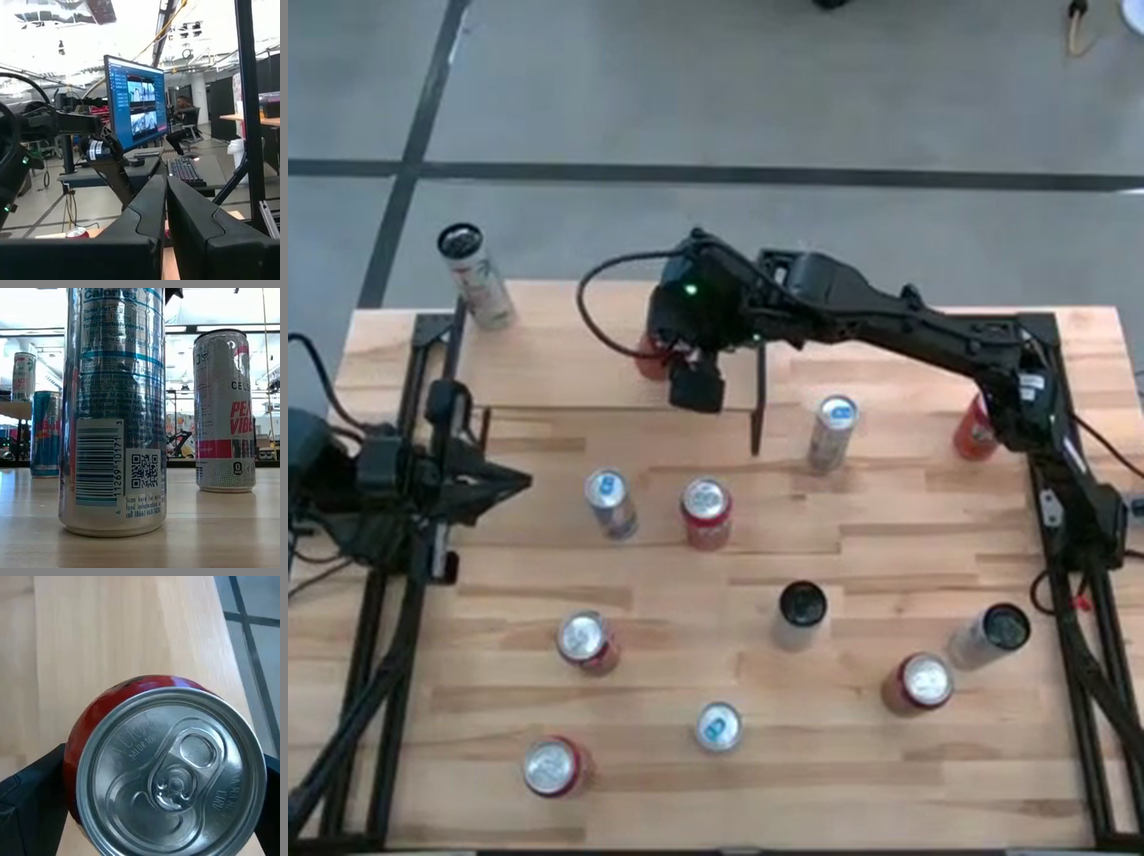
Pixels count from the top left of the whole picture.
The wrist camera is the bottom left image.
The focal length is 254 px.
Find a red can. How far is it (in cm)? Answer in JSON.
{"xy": [156, 766], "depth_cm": 7.5}
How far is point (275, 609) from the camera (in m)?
1.875
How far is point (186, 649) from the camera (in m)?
0.250
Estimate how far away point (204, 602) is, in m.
0.276
